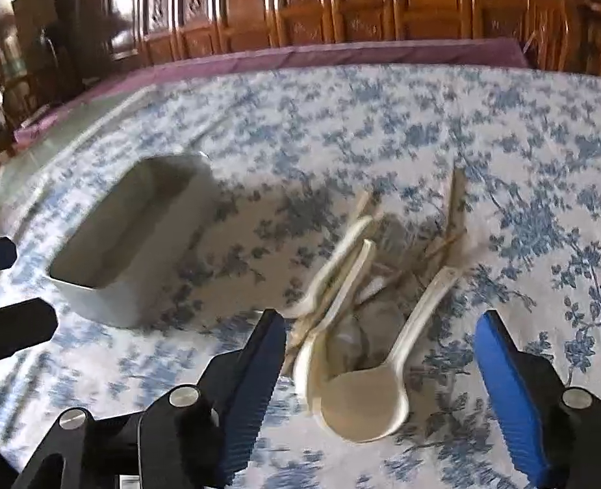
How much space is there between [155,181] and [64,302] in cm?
18.8

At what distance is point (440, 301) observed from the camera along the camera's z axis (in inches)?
11.20

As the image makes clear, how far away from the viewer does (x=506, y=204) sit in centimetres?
35.5

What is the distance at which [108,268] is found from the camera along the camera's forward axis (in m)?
0.409

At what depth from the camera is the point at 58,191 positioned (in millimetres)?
591

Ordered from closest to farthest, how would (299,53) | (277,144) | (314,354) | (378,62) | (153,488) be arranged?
1. (153,488)
2. (314,354)
3. (277,144)
4. (378,62)
5. (299,53)

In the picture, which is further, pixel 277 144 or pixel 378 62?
pixel 378 62

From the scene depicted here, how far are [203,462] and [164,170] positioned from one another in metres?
0.448

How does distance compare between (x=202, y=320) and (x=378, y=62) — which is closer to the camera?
(x=202, y=320)

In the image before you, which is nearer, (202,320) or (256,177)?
(202,320)

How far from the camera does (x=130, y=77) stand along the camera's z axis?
1548 mm

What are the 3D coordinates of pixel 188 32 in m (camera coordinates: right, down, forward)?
(-0.509, -0.860, 1.467)

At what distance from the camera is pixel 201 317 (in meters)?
0.334

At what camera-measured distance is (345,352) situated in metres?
0.279

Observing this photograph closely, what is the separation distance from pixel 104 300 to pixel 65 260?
102 millimetres

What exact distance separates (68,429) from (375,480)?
0.194 metres

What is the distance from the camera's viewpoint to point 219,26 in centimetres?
140.6

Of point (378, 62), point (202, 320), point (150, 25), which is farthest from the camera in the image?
point (150, 25)

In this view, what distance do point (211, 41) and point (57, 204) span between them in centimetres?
116.4

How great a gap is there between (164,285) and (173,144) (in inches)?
12.74

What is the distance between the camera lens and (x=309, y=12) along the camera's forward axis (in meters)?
1.259

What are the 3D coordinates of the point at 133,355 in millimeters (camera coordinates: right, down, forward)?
(-147, 95, 316)

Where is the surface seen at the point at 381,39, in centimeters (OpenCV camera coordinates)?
(25.5, -69.8, 122.1)
